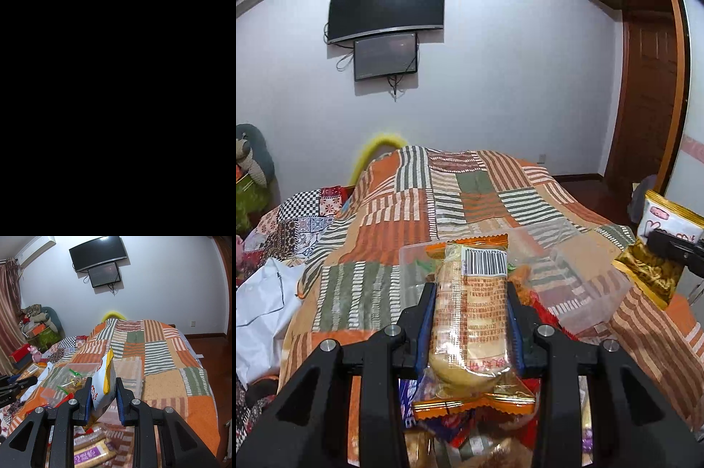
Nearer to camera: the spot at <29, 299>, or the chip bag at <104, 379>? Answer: The chip bag at <104, 379>
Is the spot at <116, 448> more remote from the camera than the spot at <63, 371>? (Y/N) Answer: N
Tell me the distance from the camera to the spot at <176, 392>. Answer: 23.8 centimetres
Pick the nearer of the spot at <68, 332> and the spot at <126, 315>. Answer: The spot at <126, 315>
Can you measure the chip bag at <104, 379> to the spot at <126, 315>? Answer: 153.0 centimetres
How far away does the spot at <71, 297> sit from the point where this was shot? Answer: 142.5 centimetres
